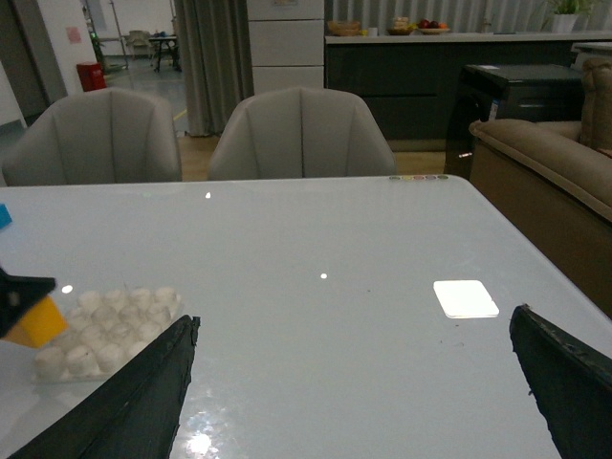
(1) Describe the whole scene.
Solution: A glossy pale table fills most of the view, with a few items on its left side and a small white square on its right. Padded chairs stand along the far side and a brown sofa is at the right. Behind them are a curtain, cabinets and a dark counter with bowls on it.
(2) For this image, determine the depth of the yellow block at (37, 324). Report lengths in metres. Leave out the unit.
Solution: 0.340
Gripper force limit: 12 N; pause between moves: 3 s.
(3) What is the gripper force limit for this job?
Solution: The gripper force limit is 12 N.
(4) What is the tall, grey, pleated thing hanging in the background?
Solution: A curtain
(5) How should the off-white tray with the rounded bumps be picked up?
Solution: Grip it gently by an edge, keeping it level.
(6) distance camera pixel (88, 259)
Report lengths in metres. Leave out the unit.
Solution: 0.608
